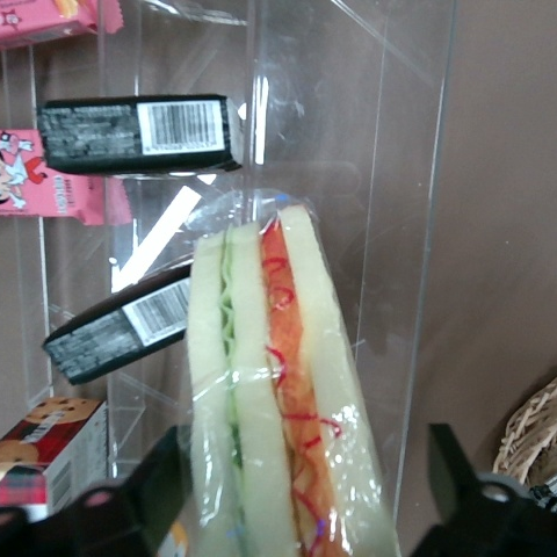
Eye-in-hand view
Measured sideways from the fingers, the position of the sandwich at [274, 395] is 11mm left.
